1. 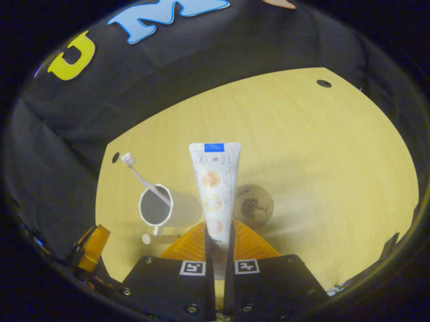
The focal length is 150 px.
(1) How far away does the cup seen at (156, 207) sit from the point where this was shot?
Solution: 25.1 centimetres
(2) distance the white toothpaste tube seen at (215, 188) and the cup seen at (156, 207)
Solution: 20.2 centimetres
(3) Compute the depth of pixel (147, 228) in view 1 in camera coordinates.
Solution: 31.7 centimetres
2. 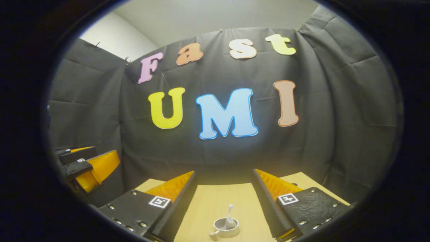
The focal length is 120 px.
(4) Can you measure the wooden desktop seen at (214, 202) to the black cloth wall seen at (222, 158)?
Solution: 30.4 centimetres
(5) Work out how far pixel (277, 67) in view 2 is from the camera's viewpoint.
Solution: 62.7 centimetres
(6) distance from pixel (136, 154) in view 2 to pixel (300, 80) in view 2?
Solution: 137.6 centimetres
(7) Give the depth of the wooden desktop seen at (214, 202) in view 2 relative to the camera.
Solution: 48.1 centimetres
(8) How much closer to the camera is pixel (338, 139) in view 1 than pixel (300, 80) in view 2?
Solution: 36.7 centimetres
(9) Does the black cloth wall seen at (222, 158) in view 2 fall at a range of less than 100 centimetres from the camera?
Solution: yes
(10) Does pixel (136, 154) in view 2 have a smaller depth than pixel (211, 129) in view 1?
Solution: no
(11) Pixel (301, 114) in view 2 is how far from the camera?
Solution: 61.1 centimetres
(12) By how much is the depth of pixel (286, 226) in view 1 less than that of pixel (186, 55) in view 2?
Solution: 52.6 centimetres
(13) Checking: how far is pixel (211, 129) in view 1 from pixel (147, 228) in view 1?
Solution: 36.0 centimetres
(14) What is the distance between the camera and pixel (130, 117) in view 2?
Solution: 78.2 centimetres
